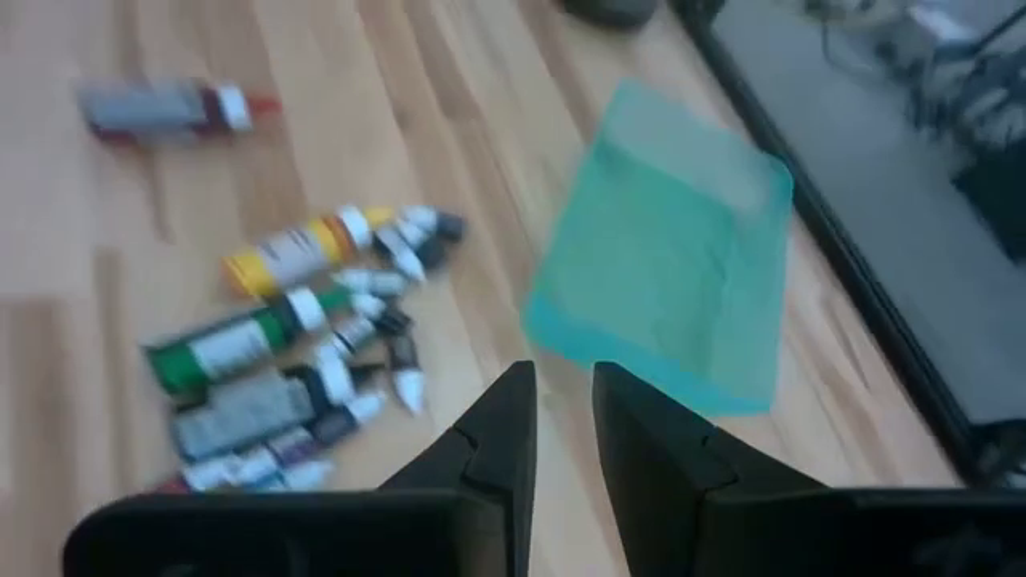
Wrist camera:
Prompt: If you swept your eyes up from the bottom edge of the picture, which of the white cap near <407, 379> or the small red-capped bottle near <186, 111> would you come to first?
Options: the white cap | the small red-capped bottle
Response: the white cap

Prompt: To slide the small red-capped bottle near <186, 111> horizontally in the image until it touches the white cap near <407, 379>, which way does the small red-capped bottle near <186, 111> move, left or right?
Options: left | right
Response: right

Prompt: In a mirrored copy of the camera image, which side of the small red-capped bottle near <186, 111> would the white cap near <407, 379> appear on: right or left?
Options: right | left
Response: left

